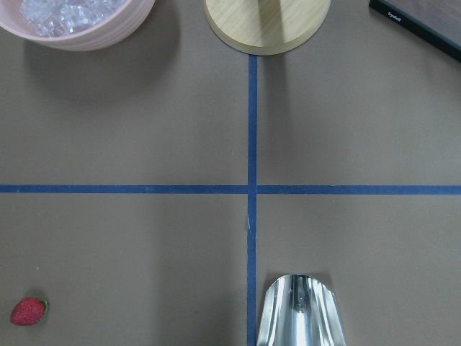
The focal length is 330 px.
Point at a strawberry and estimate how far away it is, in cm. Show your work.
Position in the image: (29, 310)
Opposite edges: (29, 298), (29, 324)
Apparent span = 324 − 298 = 26 px
Real span ≈ 2.9 cm
Depth = focal length × real span ÷ apparent span = 330 × 2.9 ÷ 26 = 36.8 cm
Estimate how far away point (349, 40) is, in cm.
38.2
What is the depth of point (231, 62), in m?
0.40
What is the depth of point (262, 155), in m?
0.38
